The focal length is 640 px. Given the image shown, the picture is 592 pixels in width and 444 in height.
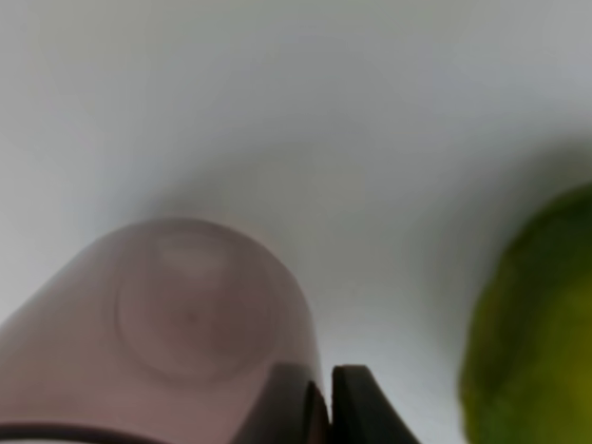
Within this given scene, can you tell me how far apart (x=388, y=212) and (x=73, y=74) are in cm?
7.7

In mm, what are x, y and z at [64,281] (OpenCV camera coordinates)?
(-56, 14, 158)

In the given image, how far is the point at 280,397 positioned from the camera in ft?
0.35

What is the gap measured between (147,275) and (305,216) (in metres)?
0.04

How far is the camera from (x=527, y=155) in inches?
5.60

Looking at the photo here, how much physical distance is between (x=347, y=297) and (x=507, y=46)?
66 millimetres

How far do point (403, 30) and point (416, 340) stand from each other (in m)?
0.07

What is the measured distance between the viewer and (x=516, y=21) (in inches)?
5.33

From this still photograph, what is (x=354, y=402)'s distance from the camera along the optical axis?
0.333 feet

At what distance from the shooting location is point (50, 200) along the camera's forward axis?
0.15 meters

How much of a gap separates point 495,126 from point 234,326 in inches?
3.03

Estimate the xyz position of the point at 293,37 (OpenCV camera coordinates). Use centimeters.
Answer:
(0.0, -4.0, 13.9)

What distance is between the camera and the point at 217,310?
0.16 meters

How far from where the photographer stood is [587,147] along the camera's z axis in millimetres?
141

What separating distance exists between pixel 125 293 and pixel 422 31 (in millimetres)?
92

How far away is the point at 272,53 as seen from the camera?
14.1 cm

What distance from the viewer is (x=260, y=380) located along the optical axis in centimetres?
15.5

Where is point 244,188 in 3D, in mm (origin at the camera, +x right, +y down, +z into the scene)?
(-12, -8, 149)
